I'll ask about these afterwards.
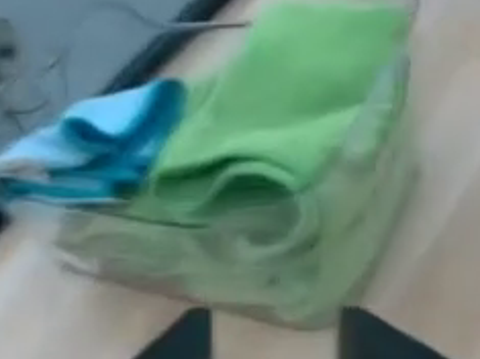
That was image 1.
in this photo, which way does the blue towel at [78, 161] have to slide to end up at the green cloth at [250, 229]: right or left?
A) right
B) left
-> A) right
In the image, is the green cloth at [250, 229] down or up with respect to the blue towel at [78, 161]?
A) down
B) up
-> A) down
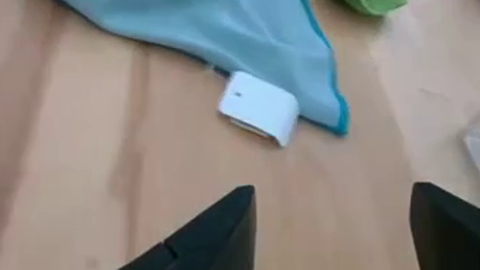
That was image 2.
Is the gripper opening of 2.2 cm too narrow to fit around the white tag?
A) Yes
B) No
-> A) Yes
